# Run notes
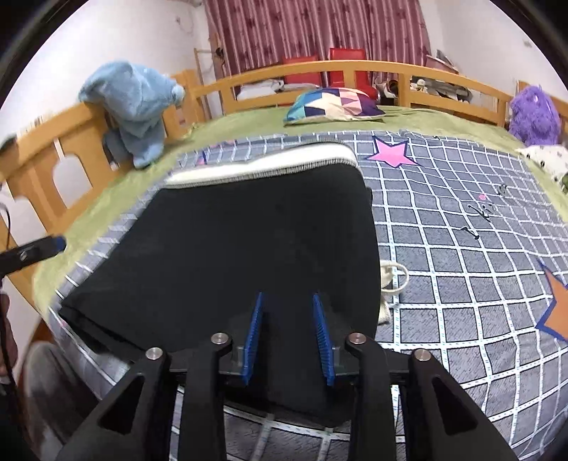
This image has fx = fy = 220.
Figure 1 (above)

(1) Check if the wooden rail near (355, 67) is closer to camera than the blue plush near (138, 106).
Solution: nope
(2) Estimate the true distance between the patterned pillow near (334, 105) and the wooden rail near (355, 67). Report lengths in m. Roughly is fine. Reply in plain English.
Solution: A straight line from the patterned pillow near (334, 105) to the wooden rail near (355, 67) would be 0.38m long.
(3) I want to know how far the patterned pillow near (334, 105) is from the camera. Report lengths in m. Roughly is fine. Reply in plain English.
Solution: From the lens, the patterned pillow near (334, 105) is about 0.67m away.
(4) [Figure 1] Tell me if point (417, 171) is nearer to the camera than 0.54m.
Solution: yep
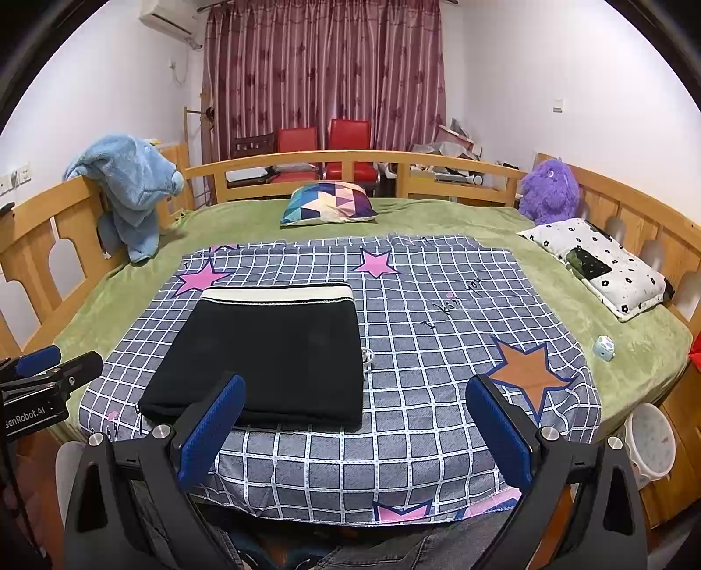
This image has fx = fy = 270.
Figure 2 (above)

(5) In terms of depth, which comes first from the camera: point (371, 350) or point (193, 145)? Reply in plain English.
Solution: In the comparison between point (371, 350) and point (193, 145), the closer to the camera is point (371, 350).
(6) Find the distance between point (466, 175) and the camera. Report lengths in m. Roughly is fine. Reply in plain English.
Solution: From the look of it, point (466, 175) is 2.09m from the camera.
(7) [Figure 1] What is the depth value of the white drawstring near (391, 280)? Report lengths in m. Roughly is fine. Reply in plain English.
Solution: The white drawstring near (391, 280) sits 0.19m from the camera.
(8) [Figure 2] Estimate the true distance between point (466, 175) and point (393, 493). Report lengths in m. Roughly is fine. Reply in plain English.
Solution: The distance from point (466, 175) to point (393, 493) is 2.45m.
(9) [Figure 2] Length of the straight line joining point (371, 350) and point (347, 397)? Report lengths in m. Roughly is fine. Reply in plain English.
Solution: As the crow flies, point (371, 350) to point (347, 397) is 0.13m.
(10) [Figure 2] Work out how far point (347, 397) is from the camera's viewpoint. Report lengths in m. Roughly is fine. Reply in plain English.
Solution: The z-distance from the camera to point (347, 397) is 0.34m.
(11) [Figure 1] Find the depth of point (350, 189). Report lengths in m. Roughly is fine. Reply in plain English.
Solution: The camera's distance to point (350, 189) comes out to 0.19m.
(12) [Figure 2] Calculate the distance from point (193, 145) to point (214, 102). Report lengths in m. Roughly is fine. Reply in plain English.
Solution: Measured in 3D, the distance from point (193, 145) to point (214, 102) is 0.49m.
